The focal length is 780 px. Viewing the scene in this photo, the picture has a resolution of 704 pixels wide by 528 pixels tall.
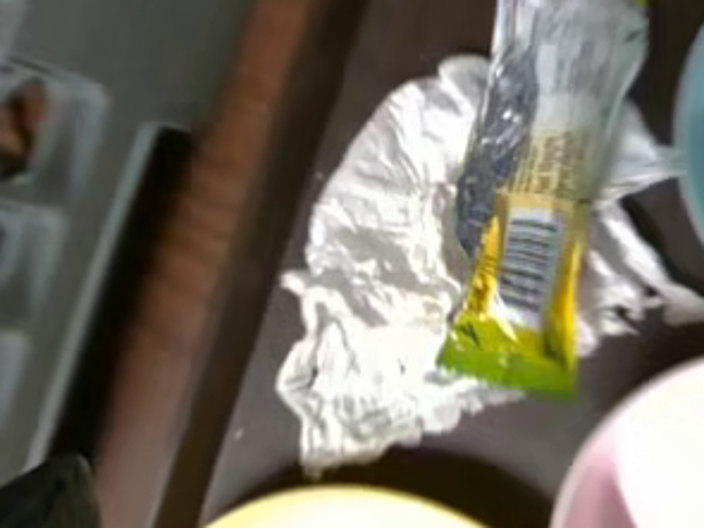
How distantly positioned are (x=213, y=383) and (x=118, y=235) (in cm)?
6.3

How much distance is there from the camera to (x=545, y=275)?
0.706ft

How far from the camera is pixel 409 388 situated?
251 millimetres

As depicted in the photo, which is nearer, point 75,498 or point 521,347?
point 75,498

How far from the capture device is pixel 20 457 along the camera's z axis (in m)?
0.267

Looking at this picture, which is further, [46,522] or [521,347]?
[521,347]

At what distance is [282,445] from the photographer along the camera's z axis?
0.915 ft

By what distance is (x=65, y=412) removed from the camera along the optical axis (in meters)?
0.306

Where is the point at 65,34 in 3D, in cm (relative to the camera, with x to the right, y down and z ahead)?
(-7.8, -6.3, 21.7)

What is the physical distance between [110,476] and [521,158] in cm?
19.4

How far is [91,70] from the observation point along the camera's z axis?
229 mm

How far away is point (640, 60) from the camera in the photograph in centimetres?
22.5

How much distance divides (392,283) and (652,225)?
0.086m

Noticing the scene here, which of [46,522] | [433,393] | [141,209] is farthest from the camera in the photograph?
[141,209]

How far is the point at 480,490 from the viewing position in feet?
0.847

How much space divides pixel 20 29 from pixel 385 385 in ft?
0.484

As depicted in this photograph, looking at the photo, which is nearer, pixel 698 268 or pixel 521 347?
pixel 521 347

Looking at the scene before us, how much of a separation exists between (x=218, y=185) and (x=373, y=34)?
7.8 centimetres

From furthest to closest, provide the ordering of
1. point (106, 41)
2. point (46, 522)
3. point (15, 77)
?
point (106, 41) → point (15, 77) → point (46, 522)

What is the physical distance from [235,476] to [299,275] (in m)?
0.083

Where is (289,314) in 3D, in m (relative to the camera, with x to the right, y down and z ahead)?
(-0.021, 0.018, 0.278)

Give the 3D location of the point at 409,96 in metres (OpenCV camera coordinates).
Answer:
(0.020, -0.056, 0.256)

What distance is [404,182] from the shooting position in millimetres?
240
